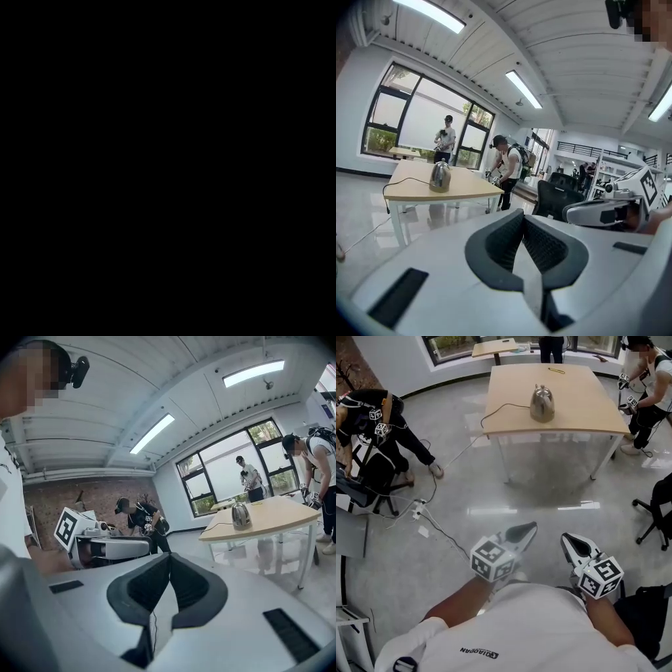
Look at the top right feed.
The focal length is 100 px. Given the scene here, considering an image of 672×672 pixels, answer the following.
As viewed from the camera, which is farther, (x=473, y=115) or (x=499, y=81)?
(x=473, y=115)

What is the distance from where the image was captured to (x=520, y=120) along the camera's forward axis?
13.274ft

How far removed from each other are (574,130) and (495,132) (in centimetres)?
267.9

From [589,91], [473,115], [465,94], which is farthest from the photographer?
[473,115]

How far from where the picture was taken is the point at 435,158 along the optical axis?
2.18 metres

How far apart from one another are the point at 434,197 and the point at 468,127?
2938mm

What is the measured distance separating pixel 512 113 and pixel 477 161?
224.7 centimetres

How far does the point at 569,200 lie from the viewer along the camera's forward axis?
0.88 metres

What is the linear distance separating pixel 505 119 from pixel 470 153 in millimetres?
1812

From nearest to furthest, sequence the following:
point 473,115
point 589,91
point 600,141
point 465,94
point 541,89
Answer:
point 589,91, point 541,89, point 465,94, point 473,115, point 600,141

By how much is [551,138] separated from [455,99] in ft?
14.85

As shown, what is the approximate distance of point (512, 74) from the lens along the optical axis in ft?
4.38

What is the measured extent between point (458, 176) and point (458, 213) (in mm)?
907

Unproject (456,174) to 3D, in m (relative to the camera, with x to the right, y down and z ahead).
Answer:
(-0.584, 0.083, 1.238)

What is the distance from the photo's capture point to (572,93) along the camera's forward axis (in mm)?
1524

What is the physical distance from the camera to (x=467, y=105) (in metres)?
2.87

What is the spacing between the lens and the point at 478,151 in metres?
3.56

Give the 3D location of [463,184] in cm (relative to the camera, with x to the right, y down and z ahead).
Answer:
(-39.7, 16.3, 98.5)

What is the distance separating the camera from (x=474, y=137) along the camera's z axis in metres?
3.35

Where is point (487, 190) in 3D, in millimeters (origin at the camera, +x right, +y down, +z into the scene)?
(-168, 224, 998)

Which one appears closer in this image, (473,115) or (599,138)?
(473,115)

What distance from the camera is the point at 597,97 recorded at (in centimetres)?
125.3

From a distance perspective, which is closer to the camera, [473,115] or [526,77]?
[526,77]
